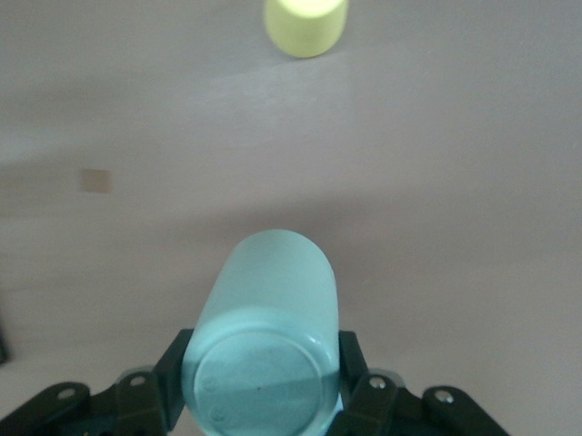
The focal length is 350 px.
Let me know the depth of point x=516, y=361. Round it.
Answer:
approx. 41 cm
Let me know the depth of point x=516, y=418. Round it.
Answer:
approx. 42 cm
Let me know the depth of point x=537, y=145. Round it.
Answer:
approx. 36 cm
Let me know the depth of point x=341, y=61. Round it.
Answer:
approx. 34 cm
